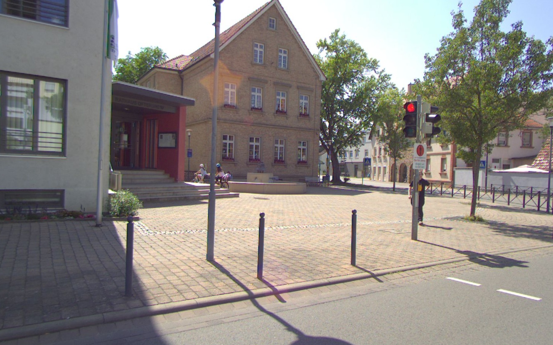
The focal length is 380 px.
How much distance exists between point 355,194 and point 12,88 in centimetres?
1663

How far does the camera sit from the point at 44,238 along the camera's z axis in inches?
258

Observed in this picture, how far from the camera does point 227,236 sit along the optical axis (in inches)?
318

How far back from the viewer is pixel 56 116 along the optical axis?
9.93m

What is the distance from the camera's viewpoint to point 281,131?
110ft

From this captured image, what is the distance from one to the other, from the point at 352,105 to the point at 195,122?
56.7 feet

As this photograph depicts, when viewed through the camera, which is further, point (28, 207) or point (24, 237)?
point (28, 207)

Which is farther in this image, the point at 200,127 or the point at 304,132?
the point at 304,132

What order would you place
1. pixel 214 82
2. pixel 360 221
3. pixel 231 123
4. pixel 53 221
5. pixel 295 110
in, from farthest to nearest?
1. pixel 295 110
2. pixel 231 123
3. pixel 360 221
4. pixel 53 221
5. pixel 214 82

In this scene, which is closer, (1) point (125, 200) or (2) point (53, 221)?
(2) point (53, 221)

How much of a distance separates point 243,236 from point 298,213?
4.26 meters

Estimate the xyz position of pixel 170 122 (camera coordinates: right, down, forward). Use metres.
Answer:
(-5.07, -2.29, 17.70)

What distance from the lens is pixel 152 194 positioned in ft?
44.5

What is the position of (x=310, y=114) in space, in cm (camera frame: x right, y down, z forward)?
(308, -519, 3509)

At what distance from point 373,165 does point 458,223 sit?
5833 centimetres

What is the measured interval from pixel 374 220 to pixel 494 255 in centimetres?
434

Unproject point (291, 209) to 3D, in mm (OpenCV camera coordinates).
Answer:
(485, 1226, 13032)

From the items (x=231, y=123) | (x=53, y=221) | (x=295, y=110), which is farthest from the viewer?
(x=295, y=110)

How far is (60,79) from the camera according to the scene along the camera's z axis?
9.70 m

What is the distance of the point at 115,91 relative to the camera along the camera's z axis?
14901 millimetres

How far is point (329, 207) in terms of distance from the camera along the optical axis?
14577mm

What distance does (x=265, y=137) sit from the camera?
3263 cm

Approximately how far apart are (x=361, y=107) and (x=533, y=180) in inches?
652
